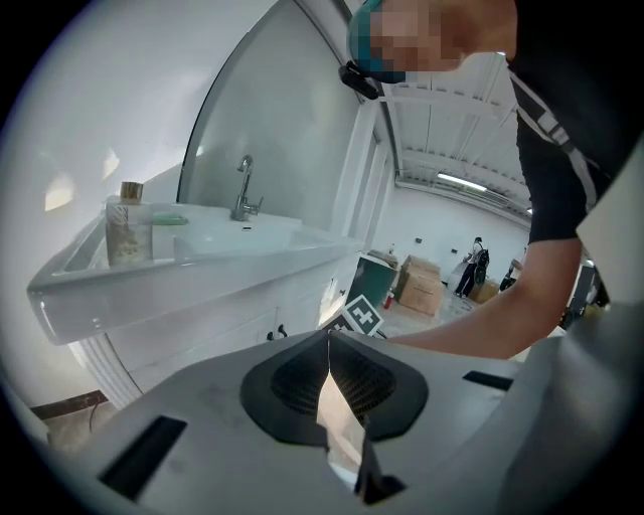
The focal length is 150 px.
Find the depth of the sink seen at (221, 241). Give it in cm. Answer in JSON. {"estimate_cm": 44.8}
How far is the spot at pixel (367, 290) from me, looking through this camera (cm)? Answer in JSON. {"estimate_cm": 116.3}
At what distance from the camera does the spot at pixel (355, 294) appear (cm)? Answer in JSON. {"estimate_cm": 121.9}
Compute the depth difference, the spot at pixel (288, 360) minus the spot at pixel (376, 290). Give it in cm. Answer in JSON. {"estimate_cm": -108.0}
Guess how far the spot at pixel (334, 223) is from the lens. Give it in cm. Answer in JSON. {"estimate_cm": 173.9}
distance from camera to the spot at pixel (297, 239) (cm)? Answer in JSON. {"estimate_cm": 77.7}
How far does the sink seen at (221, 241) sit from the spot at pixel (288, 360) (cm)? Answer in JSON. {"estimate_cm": 51.5}
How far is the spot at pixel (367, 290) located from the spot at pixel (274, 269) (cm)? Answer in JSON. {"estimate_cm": 105.6}
